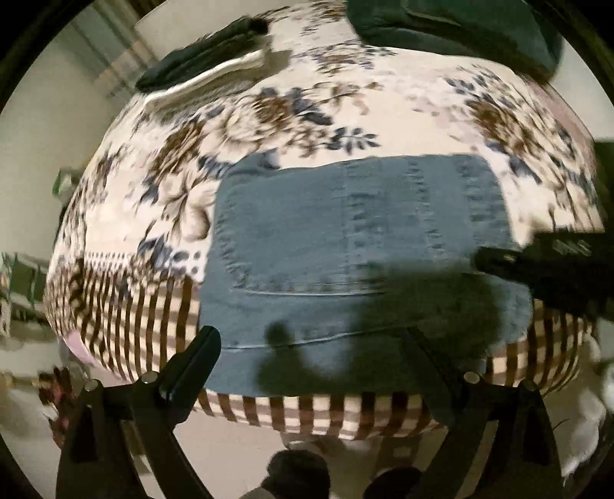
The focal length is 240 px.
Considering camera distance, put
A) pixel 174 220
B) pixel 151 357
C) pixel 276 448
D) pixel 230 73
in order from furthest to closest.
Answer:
1. pixel 276 448
2. pixel 230 73
3. pixel 174 220
4. pixel 151 357

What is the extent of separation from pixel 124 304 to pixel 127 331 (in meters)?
0.044

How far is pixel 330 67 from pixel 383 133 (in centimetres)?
25.9

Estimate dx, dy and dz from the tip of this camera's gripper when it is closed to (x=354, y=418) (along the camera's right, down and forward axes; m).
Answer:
(0.045, 0.121, 0.059)

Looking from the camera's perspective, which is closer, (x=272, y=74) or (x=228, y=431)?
(x=272, y=74)

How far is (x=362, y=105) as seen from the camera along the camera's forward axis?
1.010ft

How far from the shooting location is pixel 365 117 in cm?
29.7

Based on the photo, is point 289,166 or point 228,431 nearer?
point 289,166

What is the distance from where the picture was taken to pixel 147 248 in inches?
11.90

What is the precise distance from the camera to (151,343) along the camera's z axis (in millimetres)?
249

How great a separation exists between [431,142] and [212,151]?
341 mm

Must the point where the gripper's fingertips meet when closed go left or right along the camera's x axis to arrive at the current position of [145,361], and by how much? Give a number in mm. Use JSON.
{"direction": "left", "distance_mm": 225}

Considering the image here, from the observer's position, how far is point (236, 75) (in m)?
0.376

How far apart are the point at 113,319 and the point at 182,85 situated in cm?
48.4

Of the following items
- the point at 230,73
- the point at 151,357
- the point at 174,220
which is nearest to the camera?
the point at 151,357

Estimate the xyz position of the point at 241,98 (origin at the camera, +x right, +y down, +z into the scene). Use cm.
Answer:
(-14.4, -34.0, 39.5)

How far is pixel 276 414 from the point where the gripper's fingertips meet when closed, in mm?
147

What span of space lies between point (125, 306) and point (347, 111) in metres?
0.460

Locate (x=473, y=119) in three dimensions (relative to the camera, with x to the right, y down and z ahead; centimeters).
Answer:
(26.8, -22.9, 26.2)

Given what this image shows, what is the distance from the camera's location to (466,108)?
0.895ft

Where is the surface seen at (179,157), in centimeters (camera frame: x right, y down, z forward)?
(-24.7, -19.4, 36.5)

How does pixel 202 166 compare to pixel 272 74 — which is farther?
pixel 272 74

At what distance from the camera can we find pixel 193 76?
33.9 cm

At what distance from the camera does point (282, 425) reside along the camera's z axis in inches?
8.00

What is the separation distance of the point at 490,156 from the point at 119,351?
0.626 m

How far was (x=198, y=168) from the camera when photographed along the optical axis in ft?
1.101

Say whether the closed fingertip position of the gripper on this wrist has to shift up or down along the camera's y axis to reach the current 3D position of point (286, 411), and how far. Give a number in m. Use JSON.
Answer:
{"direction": "down", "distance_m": 0.117}
